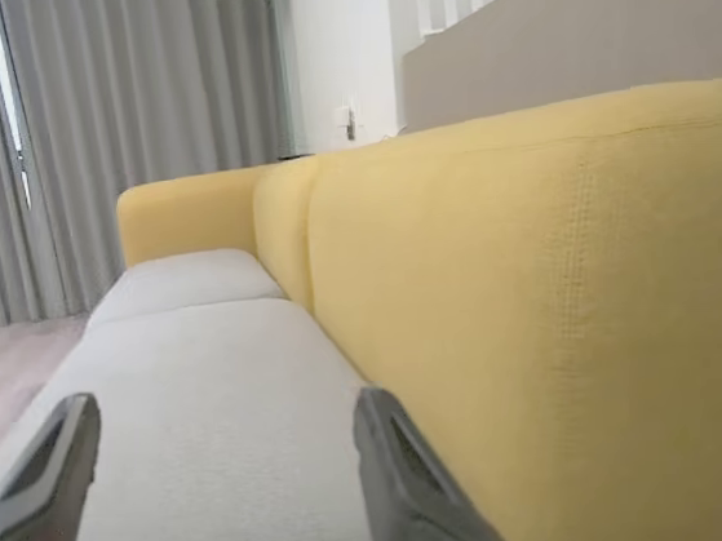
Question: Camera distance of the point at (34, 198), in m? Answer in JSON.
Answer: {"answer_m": 3.32}

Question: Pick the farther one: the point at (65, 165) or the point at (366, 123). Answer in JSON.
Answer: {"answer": "point at (65, 165)"}

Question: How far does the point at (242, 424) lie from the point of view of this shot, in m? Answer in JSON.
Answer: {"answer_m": 0.74}

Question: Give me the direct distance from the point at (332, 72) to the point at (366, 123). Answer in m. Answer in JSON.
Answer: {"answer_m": 0.45}

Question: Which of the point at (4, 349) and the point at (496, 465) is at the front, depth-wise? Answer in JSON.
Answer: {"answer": "point at (496, 465)"}

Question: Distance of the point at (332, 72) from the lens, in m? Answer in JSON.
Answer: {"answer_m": 2.47}

